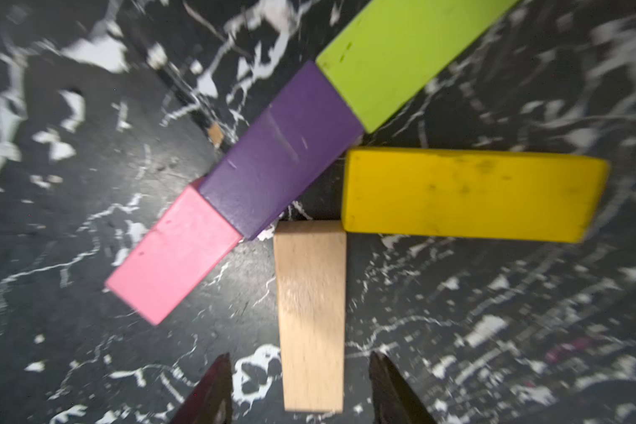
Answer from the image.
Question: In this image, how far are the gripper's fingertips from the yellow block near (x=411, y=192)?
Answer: 7.0 centimetres

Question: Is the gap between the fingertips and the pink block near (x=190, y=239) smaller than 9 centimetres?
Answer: yes

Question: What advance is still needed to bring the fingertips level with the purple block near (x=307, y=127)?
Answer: 3.9 centimetres

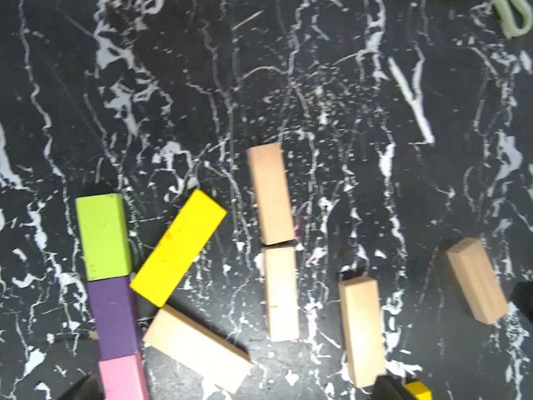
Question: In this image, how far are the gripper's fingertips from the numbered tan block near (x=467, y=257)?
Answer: 26.1 centimetres

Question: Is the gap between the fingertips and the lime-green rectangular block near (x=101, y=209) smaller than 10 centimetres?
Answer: no

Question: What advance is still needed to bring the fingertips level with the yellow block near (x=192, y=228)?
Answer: 13.7 centimetres

